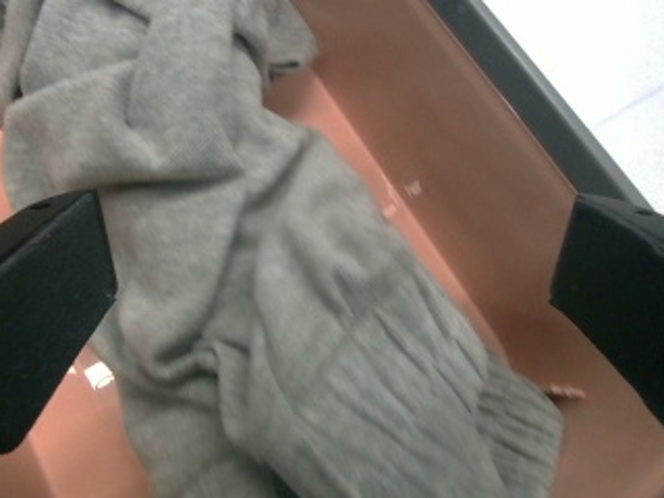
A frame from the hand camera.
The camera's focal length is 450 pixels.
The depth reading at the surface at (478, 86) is 14.3 cm.
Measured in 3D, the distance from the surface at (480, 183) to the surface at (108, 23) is 13.2 cm.
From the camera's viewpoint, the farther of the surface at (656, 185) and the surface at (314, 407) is the surface at (656, 185).
